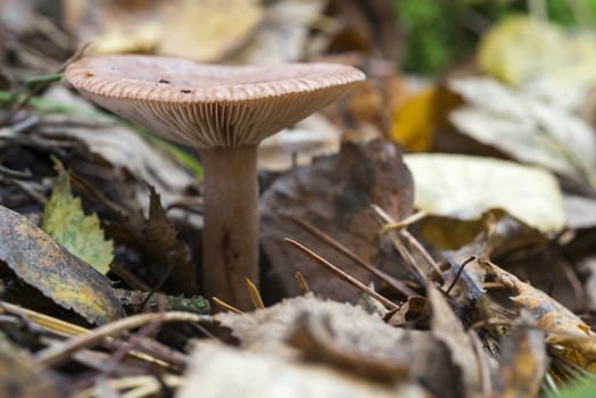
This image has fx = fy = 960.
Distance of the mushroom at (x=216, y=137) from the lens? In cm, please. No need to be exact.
22 centimetres
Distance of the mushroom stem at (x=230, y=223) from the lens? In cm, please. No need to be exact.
23 centimetres
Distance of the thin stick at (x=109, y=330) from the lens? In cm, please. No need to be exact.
16 centimetres
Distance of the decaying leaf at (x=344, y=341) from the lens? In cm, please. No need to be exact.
16 centimetres
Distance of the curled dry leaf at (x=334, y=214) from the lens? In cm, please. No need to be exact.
24 centimetres
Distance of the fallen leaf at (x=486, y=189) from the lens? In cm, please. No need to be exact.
26 centimetres
